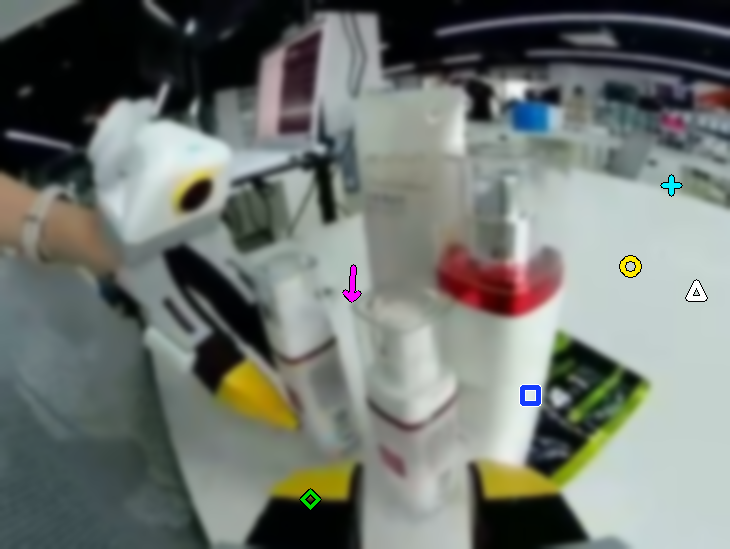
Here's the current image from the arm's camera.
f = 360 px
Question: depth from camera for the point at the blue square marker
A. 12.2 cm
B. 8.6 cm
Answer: A

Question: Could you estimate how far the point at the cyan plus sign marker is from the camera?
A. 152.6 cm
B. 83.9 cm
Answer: A

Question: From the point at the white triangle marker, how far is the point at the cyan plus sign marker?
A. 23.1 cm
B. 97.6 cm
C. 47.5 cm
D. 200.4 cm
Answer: D

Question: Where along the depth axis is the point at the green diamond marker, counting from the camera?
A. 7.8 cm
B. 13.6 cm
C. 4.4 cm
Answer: A

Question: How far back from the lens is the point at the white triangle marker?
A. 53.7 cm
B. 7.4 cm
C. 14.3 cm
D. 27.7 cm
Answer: D

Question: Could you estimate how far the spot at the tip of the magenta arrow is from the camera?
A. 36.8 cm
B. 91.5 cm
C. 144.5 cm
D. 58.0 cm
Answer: A

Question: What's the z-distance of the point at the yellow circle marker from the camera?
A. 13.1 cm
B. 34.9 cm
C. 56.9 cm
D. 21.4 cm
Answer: B

